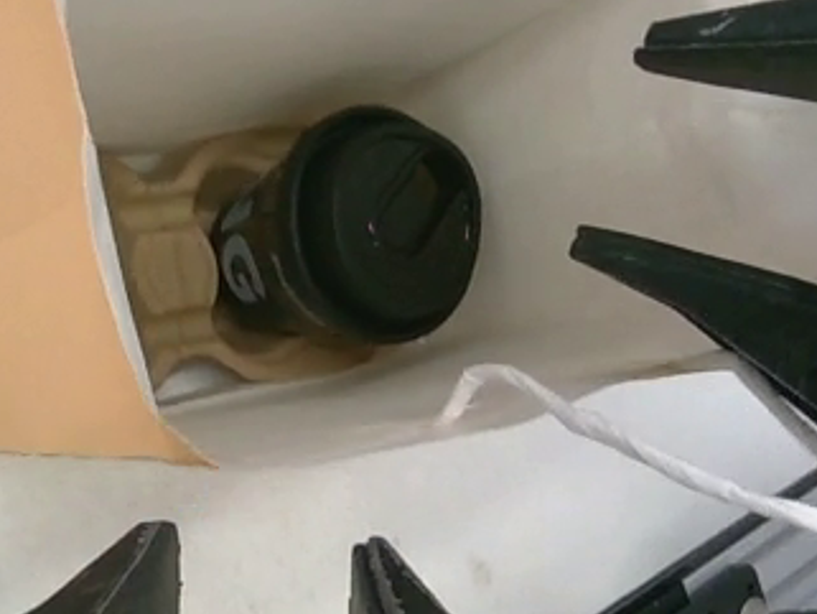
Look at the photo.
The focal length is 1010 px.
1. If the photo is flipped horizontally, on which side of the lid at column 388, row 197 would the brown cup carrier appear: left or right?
Right
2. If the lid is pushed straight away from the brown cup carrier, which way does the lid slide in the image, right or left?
Right
